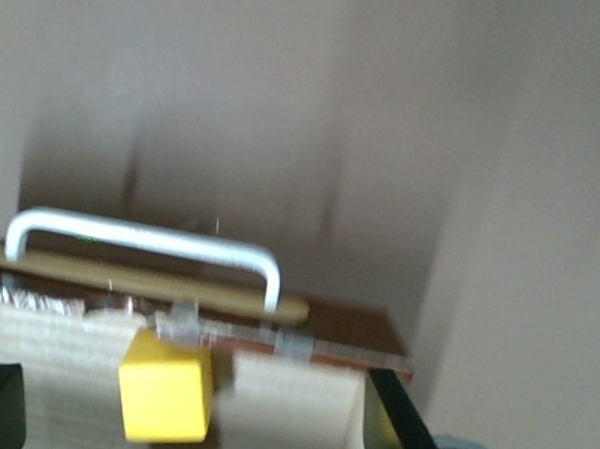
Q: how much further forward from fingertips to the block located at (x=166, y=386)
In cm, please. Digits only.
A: 17.0
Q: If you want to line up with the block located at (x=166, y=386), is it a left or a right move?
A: left
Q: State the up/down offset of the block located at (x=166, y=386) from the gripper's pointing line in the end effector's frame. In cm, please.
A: down 8.8
